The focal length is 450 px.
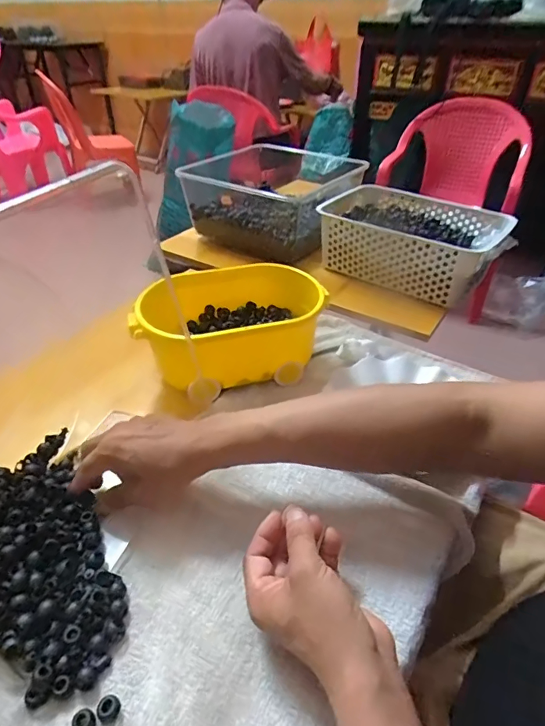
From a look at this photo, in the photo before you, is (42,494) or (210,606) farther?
(42,494)

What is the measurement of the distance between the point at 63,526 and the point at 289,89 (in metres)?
2.361

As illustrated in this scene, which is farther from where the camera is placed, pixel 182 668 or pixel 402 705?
pixel 182 668

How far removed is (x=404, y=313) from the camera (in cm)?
82.8

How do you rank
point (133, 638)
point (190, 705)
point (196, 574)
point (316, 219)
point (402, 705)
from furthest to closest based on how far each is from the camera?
point (316, 219) > point (196, 574) > point (133, 638) > point (190, 705) > point (402, 705)

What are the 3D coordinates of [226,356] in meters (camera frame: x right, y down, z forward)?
(-0.054, -0.008, 0.536)

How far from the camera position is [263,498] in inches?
18.02

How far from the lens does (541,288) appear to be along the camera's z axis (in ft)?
5.443

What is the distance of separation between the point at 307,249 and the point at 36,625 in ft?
2.355

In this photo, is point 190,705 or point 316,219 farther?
point 316,219

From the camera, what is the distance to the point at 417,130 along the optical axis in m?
1.631

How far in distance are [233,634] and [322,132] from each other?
206.9 cm

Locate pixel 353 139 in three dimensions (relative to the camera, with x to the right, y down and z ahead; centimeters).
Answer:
(37.1, -102.6, 206.3)

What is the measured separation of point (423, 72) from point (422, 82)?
4.6cm

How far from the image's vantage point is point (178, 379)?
21.88 inches

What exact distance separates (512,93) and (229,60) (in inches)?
54.64

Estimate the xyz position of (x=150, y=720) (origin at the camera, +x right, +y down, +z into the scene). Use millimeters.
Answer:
(-86, 252, 318)

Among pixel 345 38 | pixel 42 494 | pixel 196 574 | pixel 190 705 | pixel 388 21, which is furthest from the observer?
pixel 345 38

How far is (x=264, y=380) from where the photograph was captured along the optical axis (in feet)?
1.883

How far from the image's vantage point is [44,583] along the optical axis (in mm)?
364

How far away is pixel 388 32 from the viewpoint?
182.9 centimetres

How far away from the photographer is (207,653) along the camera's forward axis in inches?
13.81

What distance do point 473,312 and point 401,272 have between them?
1076 millimetres
